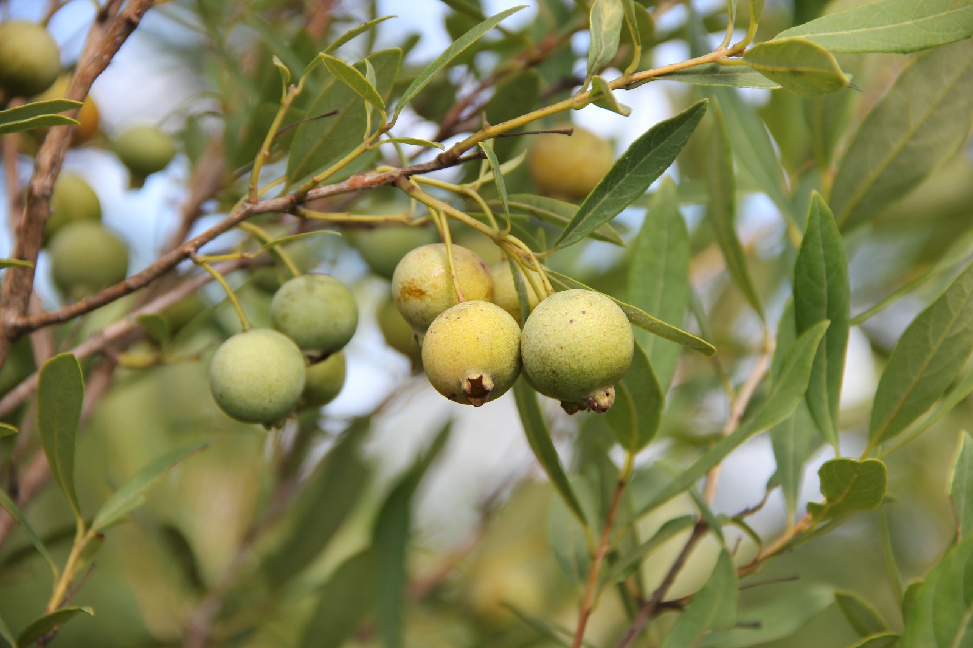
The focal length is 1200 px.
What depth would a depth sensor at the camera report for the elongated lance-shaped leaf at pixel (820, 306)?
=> approx. 12 in
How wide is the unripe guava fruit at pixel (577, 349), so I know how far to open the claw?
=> approx. 1 in
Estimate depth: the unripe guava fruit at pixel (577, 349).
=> approx. 9 in
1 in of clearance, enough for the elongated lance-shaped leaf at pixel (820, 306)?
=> yes
